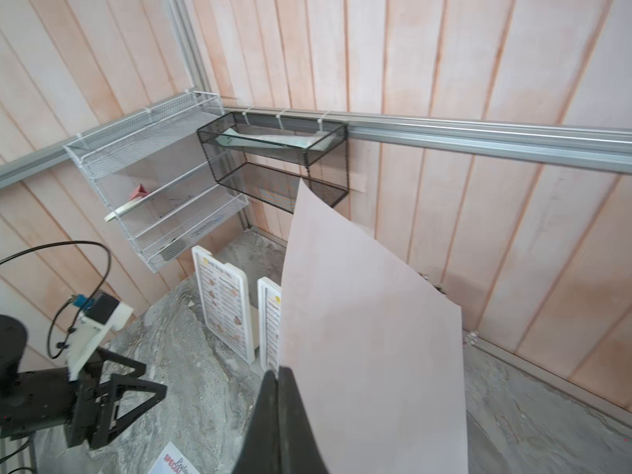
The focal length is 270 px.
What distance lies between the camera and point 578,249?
415mm

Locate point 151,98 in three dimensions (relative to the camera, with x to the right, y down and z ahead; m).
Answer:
(-0.410, -0.321, 0.604)

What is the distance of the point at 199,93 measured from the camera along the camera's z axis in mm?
674

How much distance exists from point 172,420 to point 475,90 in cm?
73.7

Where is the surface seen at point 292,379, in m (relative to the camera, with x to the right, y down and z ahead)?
(-0.008, 0.043, 0.086)

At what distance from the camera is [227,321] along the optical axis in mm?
564

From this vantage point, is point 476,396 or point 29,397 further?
point 476,396

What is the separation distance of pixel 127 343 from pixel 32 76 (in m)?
0.59

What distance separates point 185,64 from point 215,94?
3.82 inches

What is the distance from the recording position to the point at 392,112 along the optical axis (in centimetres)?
45.9

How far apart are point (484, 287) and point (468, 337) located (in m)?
0.11

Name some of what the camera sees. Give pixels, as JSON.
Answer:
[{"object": "red-headed menu", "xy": [367, 328]}]

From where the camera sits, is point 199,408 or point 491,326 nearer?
point 199,408

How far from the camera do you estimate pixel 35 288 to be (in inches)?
20.38

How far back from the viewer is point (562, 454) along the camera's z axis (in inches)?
17.11

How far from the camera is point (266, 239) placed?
87.6 cm

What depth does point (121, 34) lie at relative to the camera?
1.721 feet

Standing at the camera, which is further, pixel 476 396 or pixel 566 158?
pixel 476 396
